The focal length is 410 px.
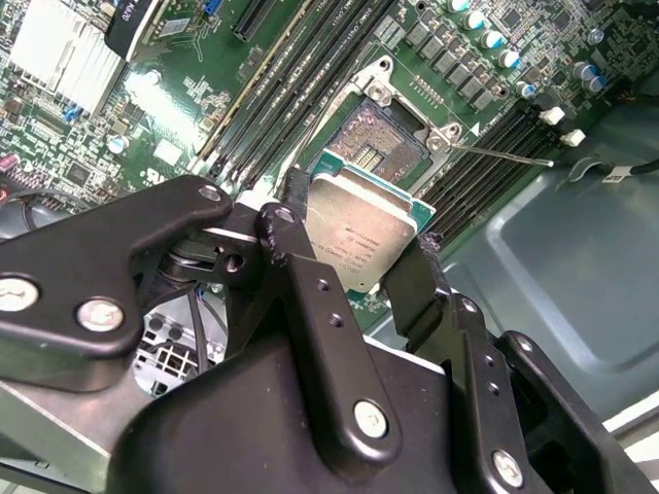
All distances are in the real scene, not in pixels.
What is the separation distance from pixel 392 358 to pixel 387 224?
0.064 meters

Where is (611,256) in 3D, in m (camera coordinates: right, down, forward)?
(0.133, 0.006, 0.190)

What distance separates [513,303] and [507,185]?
0.260 feet

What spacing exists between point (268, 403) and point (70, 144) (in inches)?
9.30

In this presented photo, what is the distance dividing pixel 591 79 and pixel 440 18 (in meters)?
0.093

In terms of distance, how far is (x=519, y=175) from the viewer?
0.252 meters

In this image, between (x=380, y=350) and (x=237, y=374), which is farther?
(x=380, y=350)

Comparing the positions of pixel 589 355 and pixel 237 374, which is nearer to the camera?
pixel 237 374

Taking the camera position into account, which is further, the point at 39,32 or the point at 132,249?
the point at 39,32

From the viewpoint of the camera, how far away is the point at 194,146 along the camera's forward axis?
0.781 ft

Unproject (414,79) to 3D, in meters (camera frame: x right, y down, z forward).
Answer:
(0.047, -0.091, 0.223)

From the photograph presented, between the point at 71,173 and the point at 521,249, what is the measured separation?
272 millimetres

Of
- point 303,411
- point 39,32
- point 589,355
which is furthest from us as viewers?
point 39,32

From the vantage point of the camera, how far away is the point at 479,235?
0.271 metres

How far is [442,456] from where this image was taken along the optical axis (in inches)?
2.85

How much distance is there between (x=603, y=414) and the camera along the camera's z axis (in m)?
0.147

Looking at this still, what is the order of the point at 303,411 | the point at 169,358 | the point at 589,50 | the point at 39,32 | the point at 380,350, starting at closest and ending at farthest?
1. the point at 303,411
2. the point at 380,350
3. the point at 39,32
4. the point at 589,50
5. the point at 169,358

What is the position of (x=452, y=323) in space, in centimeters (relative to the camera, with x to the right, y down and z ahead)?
(3.4, 2.2, 11.1)

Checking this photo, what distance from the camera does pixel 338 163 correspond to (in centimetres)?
13.6

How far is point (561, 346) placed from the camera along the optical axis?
184 mm

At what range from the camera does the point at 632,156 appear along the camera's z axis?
0.208m

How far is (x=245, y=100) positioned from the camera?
224 mm

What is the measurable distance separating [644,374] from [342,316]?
138 mm
